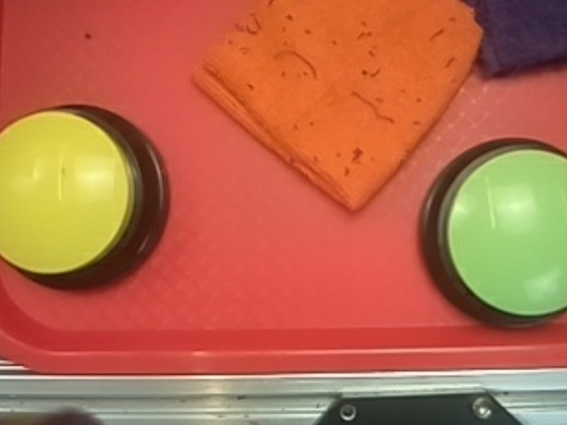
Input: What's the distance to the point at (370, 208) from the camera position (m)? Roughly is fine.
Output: about 0.29 m
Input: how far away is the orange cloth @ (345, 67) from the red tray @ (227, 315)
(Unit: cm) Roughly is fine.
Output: about 13 cm
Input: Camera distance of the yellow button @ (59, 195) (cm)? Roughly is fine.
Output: about 27 cm
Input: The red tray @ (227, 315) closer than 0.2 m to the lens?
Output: no
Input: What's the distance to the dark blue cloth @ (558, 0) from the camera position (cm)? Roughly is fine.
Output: about 26 cm
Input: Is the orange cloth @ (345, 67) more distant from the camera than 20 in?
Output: no
